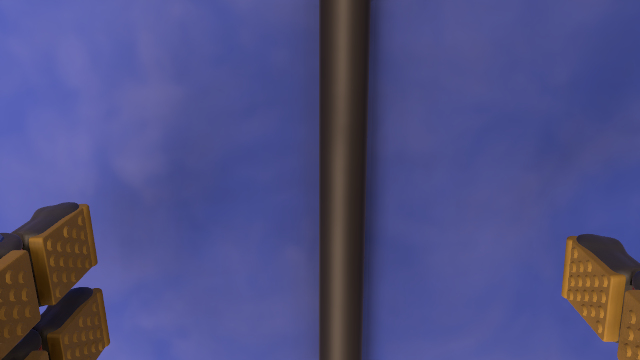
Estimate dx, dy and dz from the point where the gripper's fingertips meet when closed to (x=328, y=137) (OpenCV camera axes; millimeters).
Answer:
(0, -39, 19)

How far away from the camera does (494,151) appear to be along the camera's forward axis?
0.658 ft

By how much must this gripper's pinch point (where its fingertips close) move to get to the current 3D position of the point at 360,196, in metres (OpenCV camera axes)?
(0.011, -0.020, 0.025)

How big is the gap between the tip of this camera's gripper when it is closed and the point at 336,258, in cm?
2.9

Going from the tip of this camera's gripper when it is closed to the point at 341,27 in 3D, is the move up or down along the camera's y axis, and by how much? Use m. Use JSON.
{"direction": "up", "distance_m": 0.071}

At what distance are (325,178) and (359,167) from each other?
0.012 m

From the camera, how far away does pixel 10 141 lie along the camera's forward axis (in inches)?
7.94

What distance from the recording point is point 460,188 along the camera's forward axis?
0.204 meters

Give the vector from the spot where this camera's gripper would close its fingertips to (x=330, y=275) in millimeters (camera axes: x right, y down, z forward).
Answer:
(1, 7, 31)

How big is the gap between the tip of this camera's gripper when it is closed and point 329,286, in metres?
0.035

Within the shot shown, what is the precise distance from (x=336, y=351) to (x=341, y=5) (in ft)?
0.386

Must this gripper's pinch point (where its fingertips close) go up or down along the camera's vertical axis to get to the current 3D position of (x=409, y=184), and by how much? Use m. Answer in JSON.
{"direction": "up", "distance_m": 0.024}

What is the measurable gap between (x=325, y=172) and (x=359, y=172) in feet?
0.036

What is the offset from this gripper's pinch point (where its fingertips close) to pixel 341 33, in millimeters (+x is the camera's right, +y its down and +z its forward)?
(4, -70, 8)

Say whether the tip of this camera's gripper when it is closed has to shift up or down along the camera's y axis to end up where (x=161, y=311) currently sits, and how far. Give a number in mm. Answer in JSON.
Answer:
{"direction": "down", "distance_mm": 24}

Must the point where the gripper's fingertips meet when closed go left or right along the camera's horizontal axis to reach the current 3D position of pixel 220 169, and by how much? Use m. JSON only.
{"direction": "left", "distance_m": 0.038}

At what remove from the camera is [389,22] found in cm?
18.9

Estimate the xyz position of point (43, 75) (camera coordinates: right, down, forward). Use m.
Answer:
(-0.093, -0.035, 0.195)

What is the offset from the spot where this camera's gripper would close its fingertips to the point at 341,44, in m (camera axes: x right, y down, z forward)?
(0.004, -0.067, 0.009)

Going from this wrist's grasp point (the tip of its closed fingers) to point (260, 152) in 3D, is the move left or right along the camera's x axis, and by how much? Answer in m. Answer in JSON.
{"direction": "left", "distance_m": 0.023}
